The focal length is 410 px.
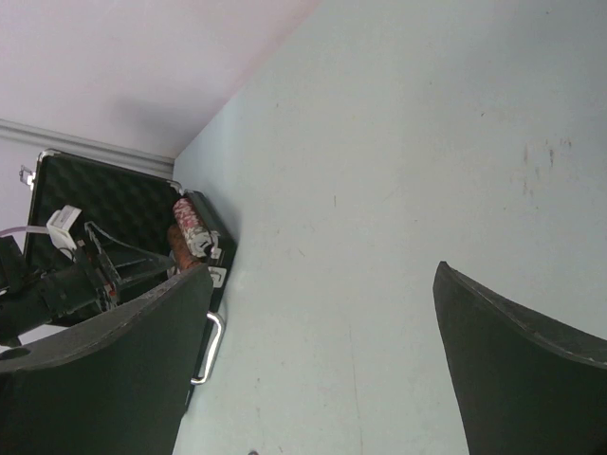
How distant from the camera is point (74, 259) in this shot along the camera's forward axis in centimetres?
55.4

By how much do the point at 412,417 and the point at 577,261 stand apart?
13.9 centimetres

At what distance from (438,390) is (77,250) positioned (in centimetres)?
48.8

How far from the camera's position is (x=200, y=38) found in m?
0.535

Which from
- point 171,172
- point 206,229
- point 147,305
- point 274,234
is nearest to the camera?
point 147,305

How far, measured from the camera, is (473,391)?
0.355 feet

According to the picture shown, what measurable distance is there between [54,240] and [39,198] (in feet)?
0.379

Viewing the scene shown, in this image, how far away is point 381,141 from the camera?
1.050 ft

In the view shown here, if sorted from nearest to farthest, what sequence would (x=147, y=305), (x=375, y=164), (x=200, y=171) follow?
1. (x=147, y=305)
2. (x=375, y=164)
3. (x=200, y=171)

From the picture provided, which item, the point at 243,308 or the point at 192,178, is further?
the point at 192,178

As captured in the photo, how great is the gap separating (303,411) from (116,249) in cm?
33.7

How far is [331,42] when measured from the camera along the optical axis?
41.2 cm

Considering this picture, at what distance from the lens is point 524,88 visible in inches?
8.62

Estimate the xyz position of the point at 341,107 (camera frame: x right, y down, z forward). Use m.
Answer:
(0.036, -0.111, 0.377)

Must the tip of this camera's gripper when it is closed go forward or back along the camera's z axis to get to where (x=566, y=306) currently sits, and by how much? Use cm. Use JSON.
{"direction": "forward", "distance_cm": 3.4}

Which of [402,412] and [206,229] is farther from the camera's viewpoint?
[206,229]

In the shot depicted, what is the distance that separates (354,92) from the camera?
14.34 inches

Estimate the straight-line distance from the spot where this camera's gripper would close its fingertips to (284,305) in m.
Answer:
0.274

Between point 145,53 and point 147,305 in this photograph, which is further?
point 145,53

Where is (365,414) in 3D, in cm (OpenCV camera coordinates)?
(4.5, 13.4, 28.9)

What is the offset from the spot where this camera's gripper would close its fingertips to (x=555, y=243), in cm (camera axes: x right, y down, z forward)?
(11.7, -0.9, 4.3)

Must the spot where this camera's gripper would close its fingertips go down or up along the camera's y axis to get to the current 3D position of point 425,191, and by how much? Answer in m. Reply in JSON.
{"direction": "up", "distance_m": 0.041}

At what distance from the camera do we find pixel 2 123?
81.5cm

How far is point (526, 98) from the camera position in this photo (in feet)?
0.711

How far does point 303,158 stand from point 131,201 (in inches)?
14.94

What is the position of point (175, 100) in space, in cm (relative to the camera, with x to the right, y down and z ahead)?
(-21.3, -21.2, 69.5)

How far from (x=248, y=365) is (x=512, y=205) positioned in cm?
34.6
